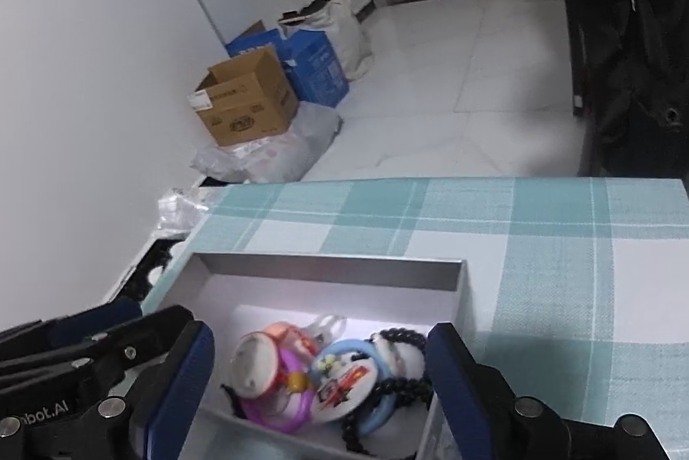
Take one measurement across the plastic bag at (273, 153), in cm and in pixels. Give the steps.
Actual size ≈ 43.0 cm
Endpoints: (218, 179), (340, 122)
Size in pixels = √((340 - 218)² + (179 - 122)²) = 135 px
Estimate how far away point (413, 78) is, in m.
1.35
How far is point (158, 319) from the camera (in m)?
0.15
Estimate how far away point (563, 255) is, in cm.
20.9
